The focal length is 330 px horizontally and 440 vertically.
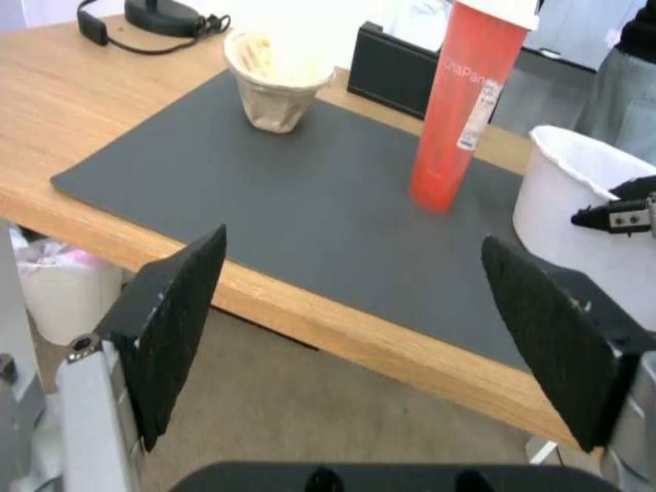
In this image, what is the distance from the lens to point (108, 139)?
0.342m

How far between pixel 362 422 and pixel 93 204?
40.71 inches

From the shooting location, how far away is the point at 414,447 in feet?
3.660

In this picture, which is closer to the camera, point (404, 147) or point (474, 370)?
point (474, 370)

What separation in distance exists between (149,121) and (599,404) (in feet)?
1.405

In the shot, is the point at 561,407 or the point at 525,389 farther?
the point at 525,389

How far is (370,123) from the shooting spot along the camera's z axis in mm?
572

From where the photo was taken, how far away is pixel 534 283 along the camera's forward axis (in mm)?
99

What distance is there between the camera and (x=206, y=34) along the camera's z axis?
27.20 inches

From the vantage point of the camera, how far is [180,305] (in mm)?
95

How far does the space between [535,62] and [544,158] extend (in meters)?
2.916

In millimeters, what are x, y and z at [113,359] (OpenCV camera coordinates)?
(-46, 19, 73)

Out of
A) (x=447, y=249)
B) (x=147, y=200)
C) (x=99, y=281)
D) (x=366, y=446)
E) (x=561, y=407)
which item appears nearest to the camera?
(x=561, y=407)

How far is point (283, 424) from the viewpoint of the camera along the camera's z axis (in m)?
1.070

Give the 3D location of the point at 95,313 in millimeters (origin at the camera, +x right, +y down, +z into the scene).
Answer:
(-641, 145, 929)

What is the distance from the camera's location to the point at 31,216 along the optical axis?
0.869 feet

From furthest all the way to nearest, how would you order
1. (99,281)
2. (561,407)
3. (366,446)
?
(366,446) > (99,281) > (561,407)

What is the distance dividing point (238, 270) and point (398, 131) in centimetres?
40.9

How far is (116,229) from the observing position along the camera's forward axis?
0.857ft

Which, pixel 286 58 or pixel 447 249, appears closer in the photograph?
pixel 447 249

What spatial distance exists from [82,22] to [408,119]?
556mm

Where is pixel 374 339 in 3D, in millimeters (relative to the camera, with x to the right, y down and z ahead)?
(36, 52, 247)

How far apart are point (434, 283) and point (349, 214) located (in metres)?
0.102
